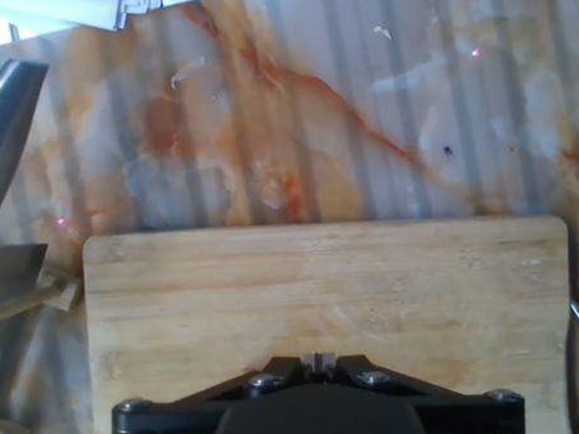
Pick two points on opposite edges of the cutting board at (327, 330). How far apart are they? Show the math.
Physical size ≈ 33.1 cm
Edge pixels: (89, 332), (567, 328)
Apparent size = √((567 − 89)² + (332 − 328)²) = 478 px
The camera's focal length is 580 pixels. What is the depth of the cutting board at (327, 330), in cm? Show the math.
Distance = focal length × physical size ÷ apparent size = 580 × 33.1 ÷ 478 = 40.2 cm
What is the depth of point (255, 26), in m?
0.414
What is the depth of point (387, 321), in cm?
40.6
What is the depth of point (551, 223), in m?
0.410
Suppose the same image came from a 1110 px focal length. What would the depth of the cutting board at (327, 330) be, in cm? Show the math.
Distance = focal length × physical size ÷ apparent size = 1110 × 33.1 ÷ 478 = 76.9 cm
